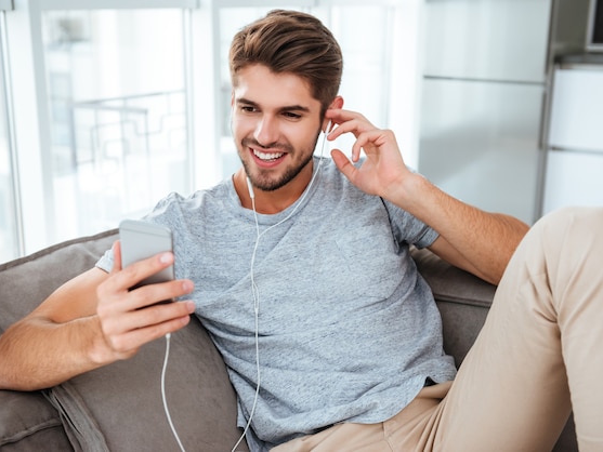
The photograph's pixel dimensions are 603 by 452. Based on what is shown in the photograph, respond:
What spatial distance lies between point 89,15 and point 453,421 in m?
1.81

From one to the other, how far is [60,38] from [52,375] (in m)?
1.46

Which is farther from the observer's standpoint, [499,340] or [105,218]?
[105,218]

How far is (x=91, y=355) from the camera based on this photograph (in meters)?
1.25

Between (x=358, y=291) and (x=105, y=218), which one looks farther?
(x=105, y=218)

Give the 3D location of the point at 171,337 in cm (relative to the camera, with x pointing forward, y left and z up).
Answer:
(155, 25, -22)

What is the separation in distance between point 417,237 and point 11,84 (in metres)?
1.24

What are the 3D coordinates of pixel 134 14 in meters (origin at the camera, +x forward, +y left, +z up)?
(2.80, 0.58, 0.73)

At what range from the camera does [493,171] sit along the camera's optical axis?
3992 mm

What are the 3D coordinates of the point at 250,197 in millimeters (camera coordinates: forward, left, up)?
(1707, 107, 61)

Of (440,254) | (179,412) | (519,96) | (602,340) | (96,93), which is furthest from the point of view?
(519,96)

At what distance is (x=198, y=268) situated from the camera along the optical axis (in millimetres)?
1584

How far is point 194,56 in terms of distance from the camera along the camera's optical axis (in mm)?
3002

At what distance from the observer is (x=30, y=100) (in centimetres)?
221

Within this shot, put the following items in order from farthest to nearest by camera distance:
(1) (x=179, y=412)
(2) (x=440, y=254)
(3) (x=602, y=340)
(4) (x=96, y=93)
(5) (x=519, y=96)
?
(5) (x=519, y=96)
(4) (x=96, y=93)
(2) (x=440, y=254)
(1) (x=179, y=412)
(3) (x=602, y=340)

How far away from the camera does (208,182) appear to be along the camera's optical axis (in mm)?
3112

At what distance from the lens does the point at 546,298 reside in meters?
1.30

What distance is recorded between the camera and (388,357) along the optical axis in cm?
157

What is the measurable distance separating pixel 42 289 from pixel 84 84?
1.26 meters

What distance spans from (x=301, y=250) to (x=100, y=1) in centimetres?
125

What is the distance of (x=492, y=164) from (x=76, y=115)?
2.17 metres

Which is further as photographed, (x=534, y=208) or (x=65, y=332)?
(x=534, y=208)

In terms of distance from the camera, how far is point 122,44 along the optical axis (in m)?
2.76
